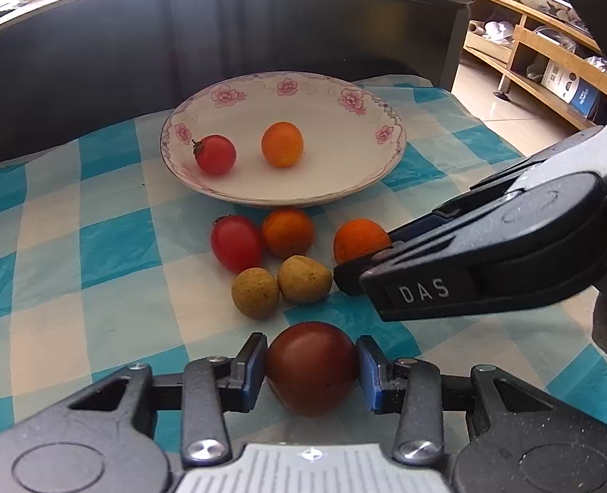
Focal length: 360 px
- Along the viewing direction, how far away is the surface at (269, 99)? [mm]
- 315 mm
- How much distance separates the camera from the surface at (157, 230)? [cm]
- 22.8 cm
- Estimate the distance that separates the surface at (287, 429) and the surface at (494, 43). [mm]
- 1485 mm
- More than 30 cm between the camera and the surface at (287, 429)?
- no
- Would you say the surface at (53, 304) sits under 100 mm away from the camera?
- no
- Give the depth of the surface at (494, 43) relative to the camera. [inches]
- 43.1 in
